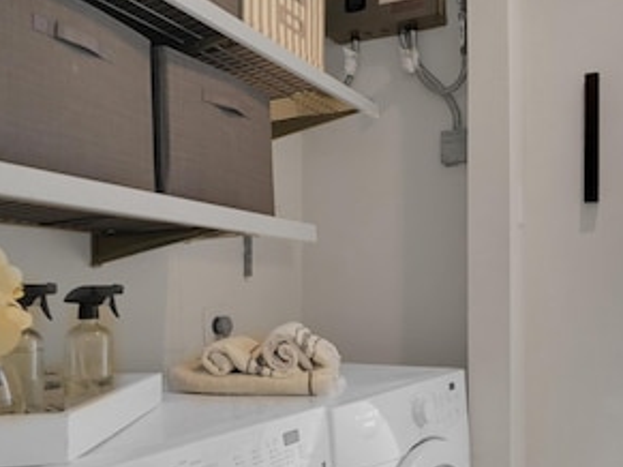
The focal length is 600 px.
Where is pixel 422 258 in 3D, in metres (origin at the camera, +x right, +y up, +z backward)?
(0.38, -0.08, -1.98)

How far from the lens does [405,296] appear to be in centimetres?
200

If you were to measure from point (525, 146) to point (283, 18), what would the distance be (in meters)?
0.80

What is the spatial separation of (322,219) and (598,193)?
96 cm

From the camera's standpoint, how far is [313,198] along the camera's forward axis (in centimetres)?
222

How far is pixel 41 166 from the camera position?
1009 millimetres

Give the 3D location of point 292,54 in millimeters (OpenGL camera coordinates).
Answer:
(-28, 418, -1507)

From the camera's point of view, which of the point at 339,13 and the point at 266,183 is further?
the point at 339,13

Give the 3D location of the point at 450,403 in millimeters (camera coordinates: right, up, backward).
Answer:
(362, -443, -1493)

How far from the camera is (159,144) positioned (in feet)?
4.12

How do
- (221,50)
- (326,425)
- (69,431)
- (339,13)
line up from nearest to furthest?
(69,431), (326,425), (221,50), (339,13)

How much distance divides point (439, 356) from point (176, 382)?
882 mm

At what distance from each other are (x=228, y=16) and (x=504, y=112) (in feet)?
2.63

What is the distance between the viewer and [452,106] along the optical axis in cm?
194

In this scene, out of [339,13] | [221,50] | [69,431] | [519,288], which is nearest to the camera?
[69,431]

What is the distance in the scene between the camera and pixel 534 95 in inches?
71.8

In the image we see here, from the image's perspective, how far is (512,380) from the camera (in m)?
1.62

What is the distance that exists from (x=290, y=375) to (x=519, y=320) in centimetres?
80

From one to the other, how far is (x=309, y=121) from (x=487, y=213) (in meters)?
0.63

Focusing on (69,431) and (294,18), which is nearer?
(69,431)

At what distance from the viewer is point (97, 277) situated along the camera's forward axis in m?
1.56

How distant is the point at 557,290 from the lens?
5.67ft

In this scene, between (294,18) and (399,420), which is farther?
(294,18)
